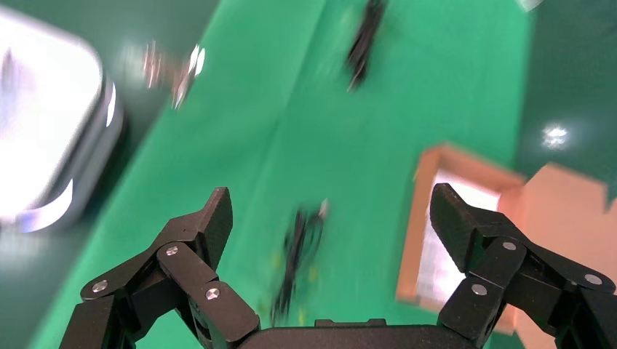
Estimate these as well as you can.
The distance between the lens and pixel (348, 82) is 21 in.
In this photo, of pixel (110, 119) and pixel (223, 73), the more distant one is pixel (223, 73).
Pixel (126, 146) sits 16 in from the camera.
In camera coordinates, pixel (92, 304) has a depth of 3 in.
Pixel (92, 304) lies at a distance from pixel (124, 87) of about 16 in.
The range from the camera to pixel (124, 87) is 16 in.
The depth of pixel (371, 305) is 18 in.
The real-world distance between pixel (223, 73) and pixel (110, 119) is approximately 6 in.
